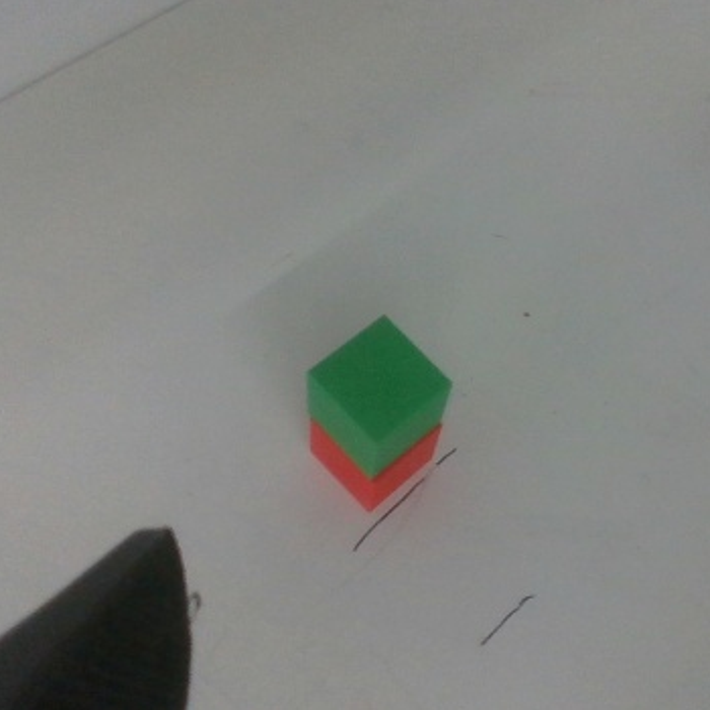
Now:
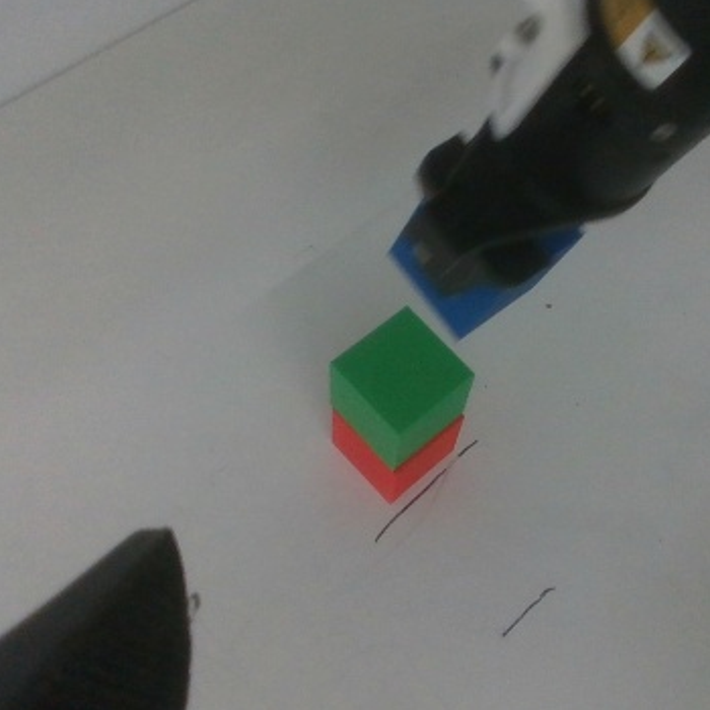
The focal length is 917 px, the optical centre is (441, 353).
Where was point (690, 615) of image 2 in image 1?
[668, 622]
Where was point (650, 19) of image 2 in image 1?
moved
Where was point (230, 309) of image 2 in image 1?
[208, 318]
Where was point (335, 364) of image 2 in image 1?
[313, 372]
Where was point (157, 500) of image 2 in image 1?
[134, 508]
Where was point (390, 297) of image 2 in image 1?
[367, 306]
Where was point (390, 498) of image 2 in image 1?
[369, 506]
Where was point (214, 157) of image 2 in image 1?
[192, 166]
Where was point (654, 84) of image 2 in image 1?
moved
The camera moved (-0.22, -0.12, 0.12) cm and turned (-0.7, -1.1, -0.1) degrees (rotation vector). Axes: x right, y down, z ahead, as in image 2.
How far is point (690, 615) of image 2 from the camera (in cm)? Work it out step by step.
Match in image 1: (668, 622)
Lens distortion: small
With the camera's turn undone = (668, 622) rotated by (0.7, 1.1, 0.1) degrees = (685, 612)
Disparity in x = 685 - 690 = -5 px, too small to triangulate
Depth ≈ 49.9 cm
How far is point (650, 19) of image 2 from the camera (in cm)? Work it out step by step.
Match in image 1: it moved, so can't triangulate
Depth ≈ 22.4 cm
